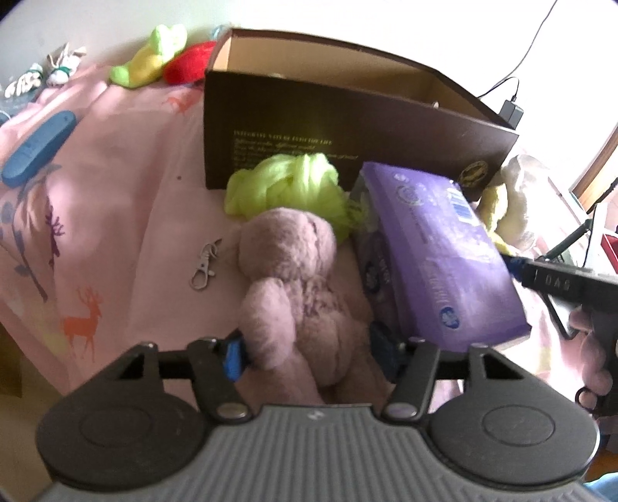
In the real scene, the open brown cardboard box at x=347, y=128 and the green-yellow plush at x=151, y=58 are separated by 397 mm, point to point.
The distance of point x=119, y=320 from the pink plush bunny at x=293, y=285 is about 184 mm.
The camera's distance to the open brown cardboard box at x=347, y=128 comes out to 196 mm.
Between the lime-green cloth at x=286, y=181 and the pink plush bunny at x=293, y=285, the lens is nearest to the pink plush bunny.
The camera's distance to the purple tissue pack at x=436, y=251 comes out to 154 mm.
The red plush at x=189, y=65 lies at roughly 353 mm from the camera.
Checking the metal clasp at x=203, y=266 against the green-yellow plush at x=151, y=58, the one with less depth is the metal clasp.
